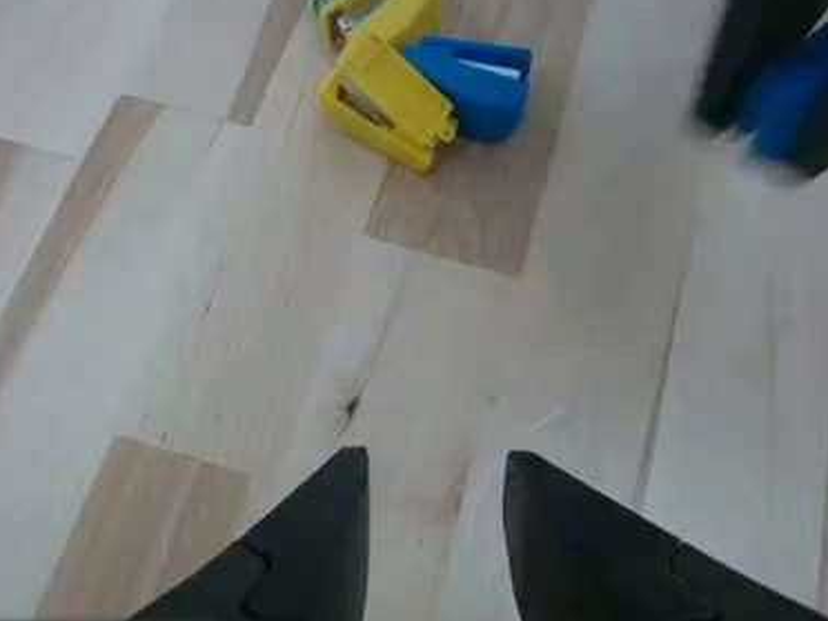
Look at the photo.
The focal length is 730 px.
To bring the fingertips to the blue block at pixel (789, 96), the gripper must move three inches right, two inches up and two inches forward.
